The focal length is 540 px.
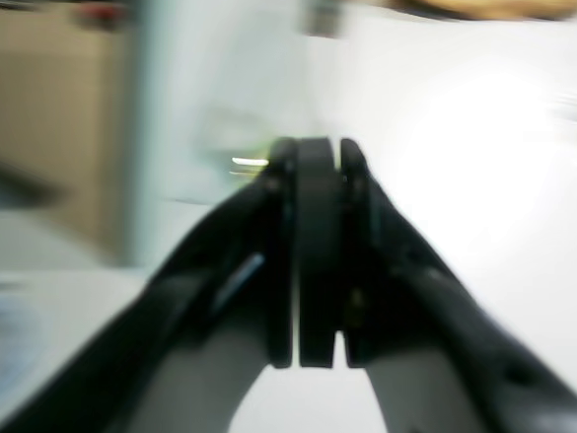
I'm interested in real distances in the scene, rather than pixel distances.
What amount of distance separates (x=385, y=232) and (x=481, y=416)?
0.039 meters

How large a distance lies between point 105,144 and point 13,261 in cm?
17.2

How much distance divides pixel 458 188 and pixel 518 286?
151 mm

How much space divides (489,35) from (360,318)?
105.0cm

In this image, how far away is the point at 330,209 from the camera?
0.103 m

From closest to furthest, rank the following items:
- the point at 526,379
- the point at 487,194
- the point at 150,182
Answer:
the point at 526,379 → the point at 150,182 → the point at 487,194

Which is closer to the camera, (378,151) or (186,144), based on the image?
(186,144)

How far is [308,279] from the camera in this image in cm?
9.9

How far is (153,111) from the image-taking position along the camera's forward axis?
15.59 inches

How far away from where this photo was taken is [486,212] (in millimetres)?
587

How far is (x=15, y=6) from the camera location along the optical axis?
2.538ft

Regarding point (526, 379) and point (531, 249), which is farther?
point (531, 249)

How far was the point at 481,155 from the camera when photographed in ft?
2.224

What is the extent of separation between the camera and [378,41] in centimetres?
94.0

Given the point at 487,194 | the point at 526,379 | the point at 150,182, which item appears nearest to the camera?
the point at 526,379

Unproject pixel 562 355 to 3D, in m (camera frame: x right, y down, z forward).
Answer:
(0.234, 0.118, 0.449)

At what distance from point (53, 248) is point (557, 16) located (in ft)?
3.576

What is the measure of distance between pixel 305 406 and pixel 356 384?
0.045m

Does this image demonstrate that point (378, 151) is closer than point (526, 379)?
No

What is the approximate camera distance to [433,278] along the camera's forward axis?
0.260ft

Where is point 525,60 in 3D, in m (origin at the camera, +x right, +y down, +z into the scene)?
(0.423, -0.278, 0.929)

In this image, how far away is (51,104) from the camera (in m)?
0.605

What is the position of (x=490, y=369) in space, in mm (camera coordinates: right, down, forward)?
(24, 18, 63)
